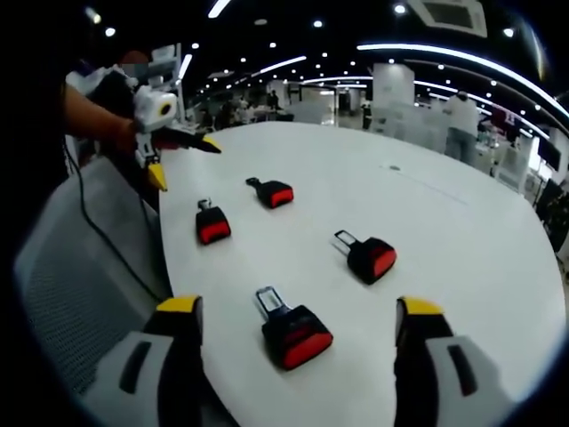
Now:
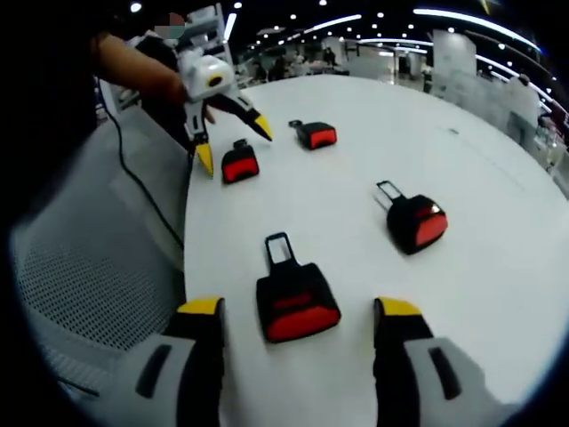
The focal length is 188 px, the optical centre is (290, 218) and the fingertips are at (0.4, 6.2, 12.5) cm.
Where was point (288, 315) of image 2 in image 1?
[296, 345]
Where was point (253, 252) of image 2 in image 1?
[247, 305]
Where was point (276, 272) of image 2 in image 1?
[273, 317]
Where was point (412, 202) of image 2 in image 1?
[366, 244]
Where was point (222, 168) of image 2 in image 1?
[197, 230]
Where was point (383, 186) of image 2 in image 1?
[340, 235]
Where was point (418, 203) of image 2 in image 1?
[371, 244]
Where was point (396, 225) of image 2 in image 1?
[356, 264]
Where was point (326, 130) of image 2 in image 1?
[284, 190]
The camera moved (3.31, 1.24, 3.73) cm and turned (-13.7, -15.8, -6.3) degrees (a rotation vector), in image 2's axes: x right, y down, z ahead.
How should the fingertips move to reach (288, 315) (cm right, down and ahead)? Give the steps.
Same point in image 1: (296, 345)
Lens distortion: large, but it mostly cancels out here
With the camera's turn undone = (296, 345) rotated by (13.7, 15.8, 6.3) degrees = (335, 293)
Parallax in x = 335 - 288 = 47 px
Pixels from centre = 335 - 290 = 45 px
Depth = (focal length * move right - pixels from centre * move ahead) / parallax = (188 * 3.31 - 45 * 3.73) / 47 = (622.28 - 167.85) / 47 = 454.43 / 47 = 9.7 cm
Right of the camera ≈ -0.1 cm
Down from the camera ≈ 5.5 cm
Offset = (right, down, depth) - fingertips = (-0.1, 5.5, 9.7) - (0.4, 6.2, 12.5) = (-0.5, -0.7, -2.8) cm
Is that point where the fingertips would close? maybe
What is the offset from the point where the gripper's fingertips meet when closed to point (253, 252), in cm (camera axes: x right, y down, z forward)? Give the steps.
Same point in image 1: (247, 305)
Lens distortion: too large to triangulate
Depth ≈ 16.8 cm
Right of the camera = (x - centre x) * depth / focal length = (253 - 290) * 16.8 / 188 = -3.3 cm
Down from the camera = (y - centre y) * depth / focal length = (252 - 218) * 16.8 / 188 = 3.0 cm
Offset = (right, down, depth) - fingertips = (-3.3, 3.0, 16.8) - (0.4, 6.2, 12.5) = (-3.7, -3.2, 4.3) cm
Is that point where the fingertips would close? no
